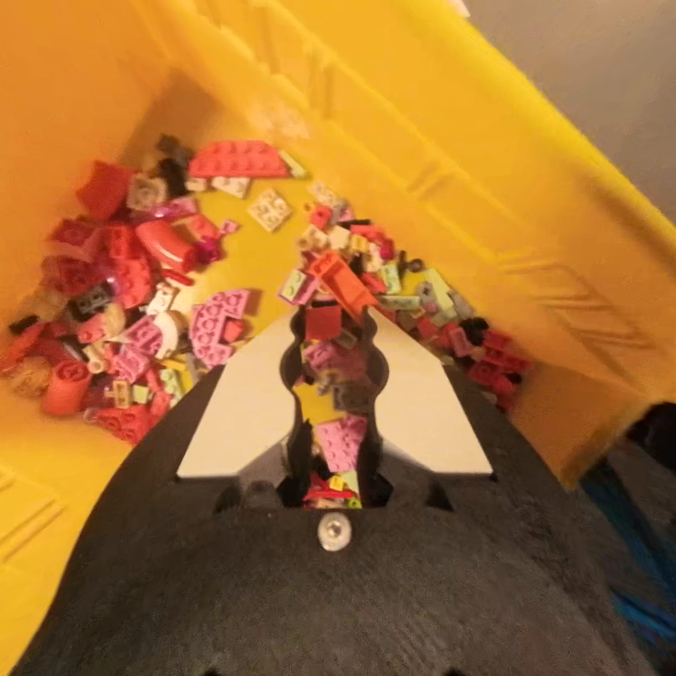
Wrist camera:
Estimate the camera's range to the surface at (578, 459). about 13.5 centimetres
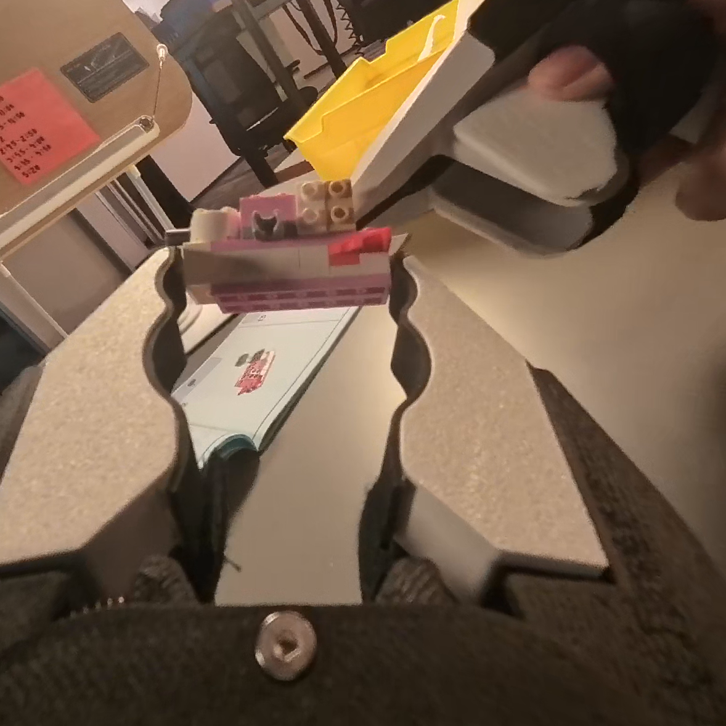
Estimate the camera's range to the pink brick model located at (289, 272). about 13.0 centimetres
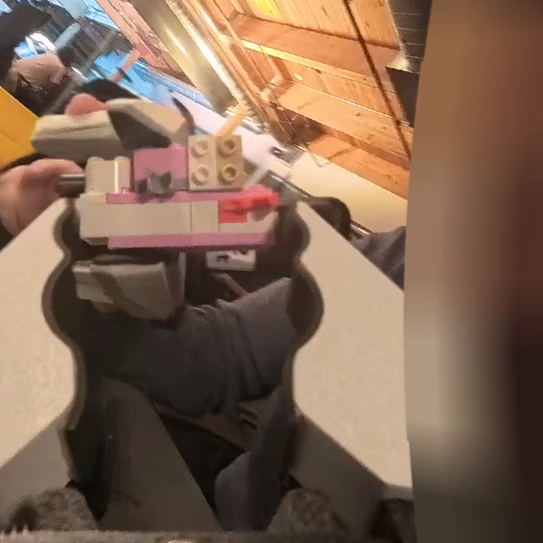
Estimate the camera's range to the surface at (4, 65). about 394.1 centimetres
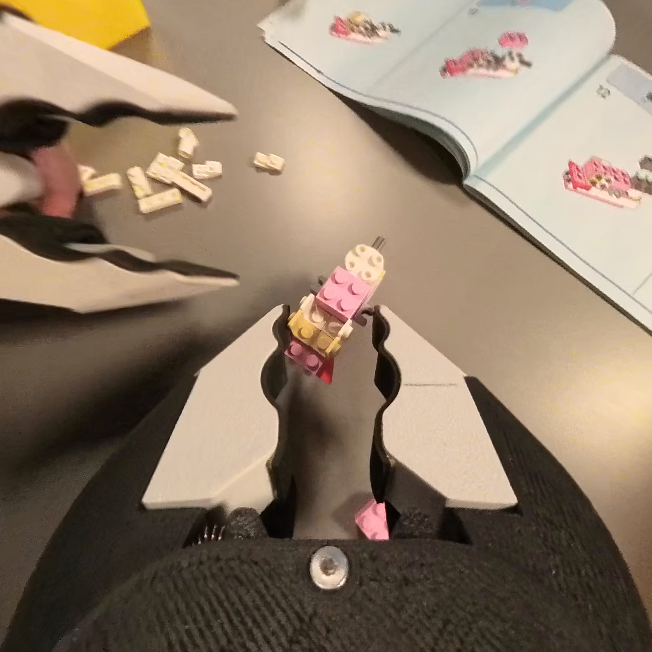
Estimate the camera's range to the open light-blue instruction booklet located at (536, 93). about 18.4 centimetres
